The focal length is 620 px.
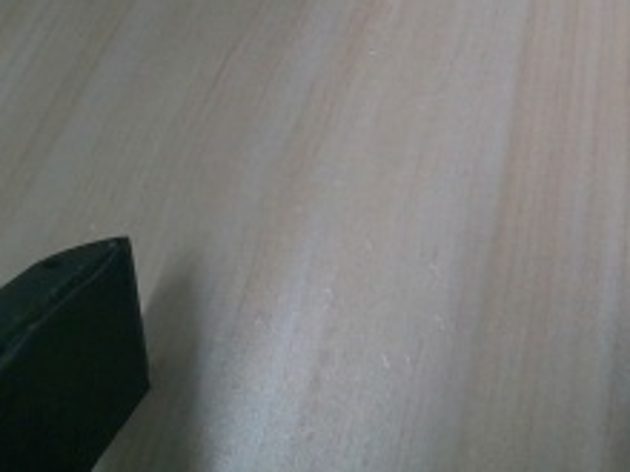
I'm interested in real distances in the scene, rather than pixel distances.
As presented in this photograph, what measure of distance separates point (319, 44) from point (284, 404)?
7.2 centimetres

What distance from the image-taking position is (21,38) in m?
0.13

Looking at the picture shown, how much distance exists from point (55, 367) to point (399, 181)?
0.215ft

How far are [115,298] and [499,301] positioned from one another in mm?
59

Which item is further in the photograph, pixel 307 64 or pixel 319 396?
pixel 307 64

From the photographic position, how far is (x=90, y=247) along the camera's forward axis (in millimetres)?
80

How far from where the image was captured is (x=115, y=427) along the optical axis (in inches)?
3.14

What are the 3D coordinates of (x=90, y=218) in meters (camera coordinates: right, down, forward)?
(-0.039, -0.003, 0.114)

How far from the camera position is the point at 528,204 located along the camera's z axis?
108mm

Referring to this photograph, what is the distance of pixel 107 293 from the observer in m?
0.08

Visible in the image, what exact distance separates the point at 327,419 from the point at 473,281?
3.3cm

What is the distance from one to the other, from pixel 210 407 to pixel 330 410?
0.02 m

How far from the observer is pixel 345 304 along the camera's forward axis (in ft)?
0.34

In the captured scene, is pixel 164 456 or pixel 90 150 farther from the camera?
pixel 90 150

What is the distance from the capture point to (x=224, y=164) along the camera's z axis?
117 millimetres

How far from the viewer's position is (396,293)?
10.3 centimetres

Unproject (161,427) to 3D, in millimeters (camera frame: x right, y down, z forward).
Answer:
(-23, 29, 98)

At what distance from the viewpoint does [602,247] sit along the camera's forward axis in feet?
0.34

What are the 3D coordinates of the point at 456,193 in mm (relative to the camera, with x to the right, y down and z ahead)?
(26, -8, 110)
